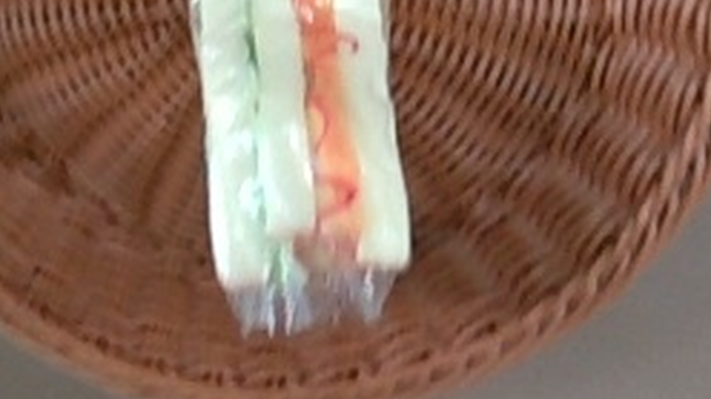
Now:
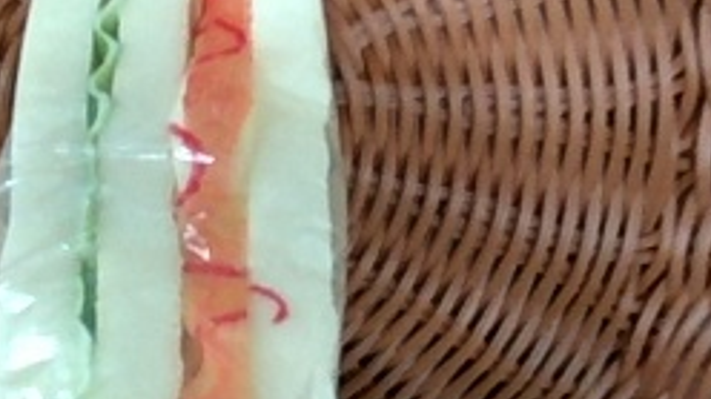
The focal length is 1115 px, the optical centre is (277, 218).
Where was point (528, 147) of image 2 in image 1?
out of view
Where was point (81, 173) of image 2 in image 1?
out of view
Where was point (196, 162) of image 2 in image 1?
out of view
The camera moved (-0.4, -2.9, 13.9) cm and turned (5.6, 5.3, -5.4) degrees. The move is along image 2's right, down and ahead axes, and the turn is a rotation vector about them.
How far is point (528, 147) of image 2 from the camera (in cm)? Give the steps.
Same point in image 1: out of view, so can't triangulate
Depth by eye ≈ 22.9 cm
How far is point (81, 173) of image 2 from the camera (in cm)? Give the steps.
Same point in image 1: out of view, so can't triangulate
Depth by eye ≈ 16.3 cm
